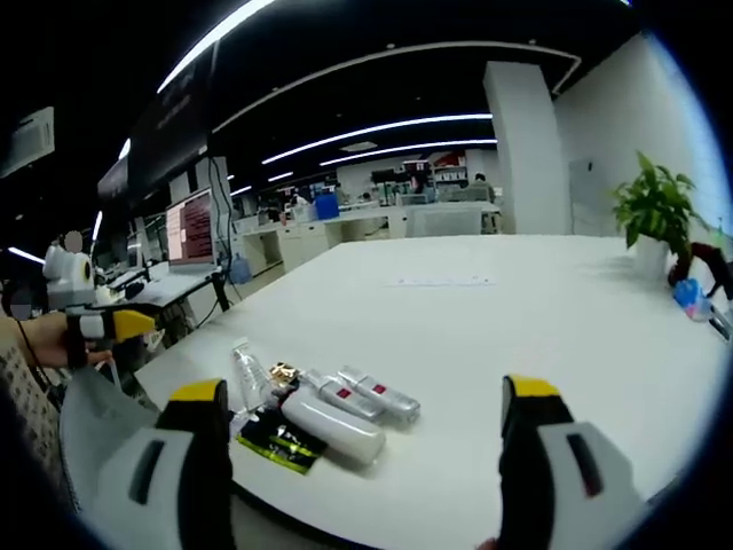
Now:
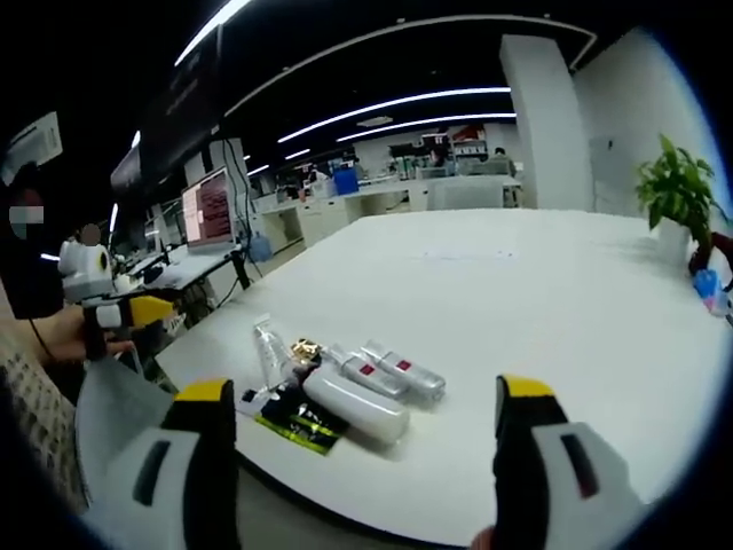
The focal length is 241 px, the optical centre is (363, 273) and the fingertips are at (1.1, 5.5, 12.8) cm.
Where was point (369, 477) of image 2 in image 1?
[347, 495]
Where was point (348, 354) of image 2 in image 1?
[325, 378]
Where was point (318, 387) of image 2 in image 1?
[297, 409]
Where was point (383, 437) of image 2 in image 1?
[359, 457]
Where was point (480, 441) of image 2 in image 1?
[455, 461]
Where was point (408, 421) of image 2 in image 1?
[384, 441]
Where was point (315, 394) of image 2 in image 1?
[293, 416]
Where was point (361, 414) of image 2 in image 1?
[338, 435]
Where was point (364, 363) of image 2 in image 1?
[341, 387]
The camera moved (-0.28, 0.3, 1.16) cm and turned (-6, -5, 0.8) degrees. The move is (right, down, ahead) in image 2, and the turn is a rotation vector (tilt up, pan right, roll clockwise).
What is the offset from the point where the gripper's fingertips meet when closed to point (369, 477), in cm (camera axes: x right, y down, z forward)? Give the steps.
Match in image 1: (347, 495)
Lens distortion: too large to triangulate
Depth ≈ 16.3 cm
Right of the camera ≈ 0.5 cm
Down from the camera ≈ 18.8 cm
From the fingertips = (right, down, depth) − fingertips = (0.5, 18.8, 16.3) − (1.1, 5.5, 12.8) = (-0.6, 13.3, 3.5) cm
If I closed now, would that point be between the fingertips? no
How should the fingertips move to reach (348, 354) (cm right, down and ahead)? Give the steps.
Match in image 1: (325, 378)
Lens distortion: small
Corrected for the turn = (325, 378) rotated by (6, 5, -0.8) degrees = (349, 349)
Disparity in y = 349 − 354 = -5 px, too small to triangulate
Depth ≈ 29.5 cm
Right of the camera ≈ -1.9 cm
Down from the camera ≈ 10.3 cm
From the fingertips = (right, down, depth) − fingertips = (-1.9, 10.3, 29.5) − (1.1, 5.5, 12.8) = (-3.0, 4.8, 16.7) cm
If I closed now, would that point be between the fingertips? no
